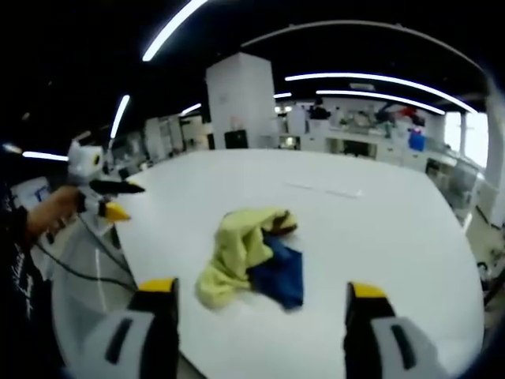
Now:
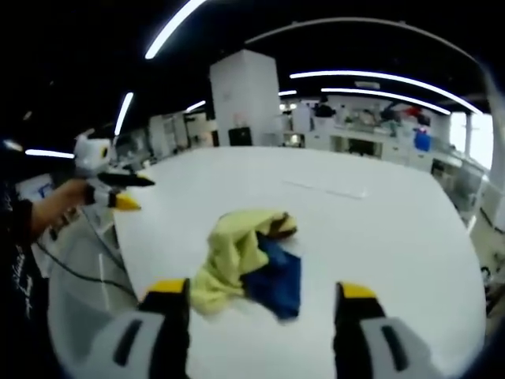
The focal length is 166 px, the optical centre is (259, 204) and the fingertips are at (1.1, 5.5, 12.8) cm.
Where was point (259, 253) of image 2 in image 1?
[264, 248]
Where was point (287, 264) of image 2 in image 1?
[290, 258]
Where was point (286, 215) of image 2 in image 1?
[287, 212]
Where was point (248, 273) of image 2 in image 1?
[254, 266]
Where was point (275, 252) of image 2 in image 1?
[277, 247]
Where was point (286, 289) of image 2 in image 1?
[290, 280]
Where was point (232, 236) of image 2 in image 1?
[239, 231]
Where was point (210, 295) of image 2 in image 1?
[217, 289]
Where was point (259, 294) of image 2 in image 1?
[266, 286]
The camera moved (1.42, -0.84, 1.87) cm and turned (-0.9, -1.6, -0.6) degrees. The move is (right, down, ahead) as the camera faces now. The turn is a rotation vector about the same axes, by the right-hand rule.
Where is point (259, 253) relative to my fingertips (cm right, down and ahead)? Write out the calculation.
Same point in image 1: (264, 248)
Lens distortion: small
Without the rotation = (264, 248) rotated by (0.9, 1.6, 0.6) degrees = (268, 245)
Shift in x = 268 - 259 = 9 px, too small to triangulate
Depth by eye: about 23.6 cm
Right of the camera: about 0.0 cm
Down from the camera: about 7.2 cm
Offset = (right, down, depth) - fingertips = (0.0, 7.2, 23.6) - (1.1, 5.5, 12.8) = (-1.1, 1.7, 10.8) cm
Between the fingers? no
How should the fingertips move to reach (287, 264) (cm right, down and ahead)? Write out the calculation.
Same point in image 1: (290, 258)
Lens distortion: small
Without the rotation = (290, 258) rotated by (0.9, 1.6, 0.6) degrees = (294, 256)
Shift in y = 256 - 264 = -8 px, too small to triangulate
Depth by eye: about 26.9 cm
Right of the camera: about 4.9 cm
Down from the camera: about 10.2 cm
Offset = (right, down, depth) - fingertips = (4.9, 10.2, 26.9) - (1.1, 5.5, 12.8) = (3.8, 4.7, 14.1) cm
Between the fingers? no
